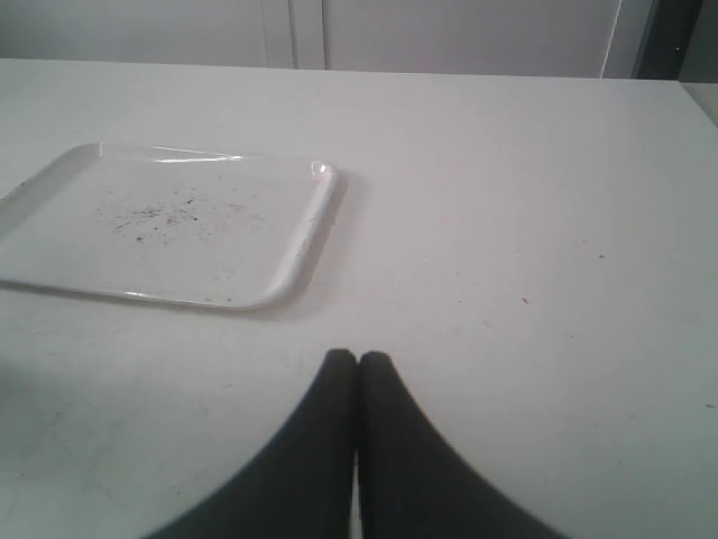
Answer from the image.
[request] Between the point at (687, 500) and the point at (232, 230), what's closest to the camera? Tell me briefly.
[reply] The point at (687, 500), it seems.
[request] What's the distance from my viewpoint to the point at (228, 264)? Answer in a sentence.
[reply] The depth is 39.4 cm.
[request] What is the depth value of the point at (293, 204)? Answer in a sentence.
[reply] The depth is 45.4 cm.
[request] Straight-line distance, the point at (643, 284) to the point at (687, 500)? Answer in a sentence.
[reply] The distance is about 15.4 cm.
[request] How far into the scene is the point at (385, 201), counting from the camera? Answer in a sentence.
[reply] It's about 46.1 cm away.
